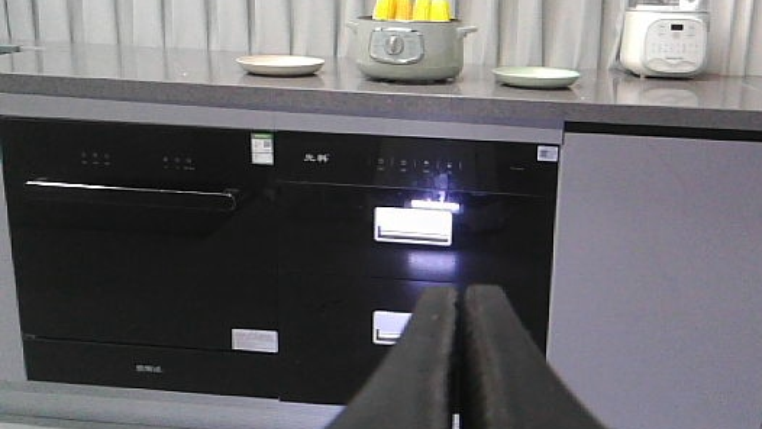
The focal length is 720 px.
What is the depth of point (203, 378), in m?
1.66
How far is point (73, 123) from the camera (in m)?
1.53
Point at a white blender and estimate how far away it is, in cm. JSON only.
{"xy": [664, 36], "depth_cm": 177.8}
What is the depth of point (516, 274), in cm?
152.7
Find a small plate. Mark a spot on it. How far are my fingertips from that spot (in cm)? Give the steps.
Where the fingertips would meet: at (462, 342), depth ≈ 12.0 cm
Small plate: at (529, 77), depth ≈ 154.0 cm
Forward = object depth - fingertip depth = 154.0 - 12.0 = 142.0 cm
Right of the fingertips ≈ 14.3 cm
Down from the fingertips ≈ -21.1 cm
Distance = sqrt(forward^2 + right^2 + down^2) = sqrt(142.0^2 + 14.3^2 + (-21.1)^2) = 144.3 cm
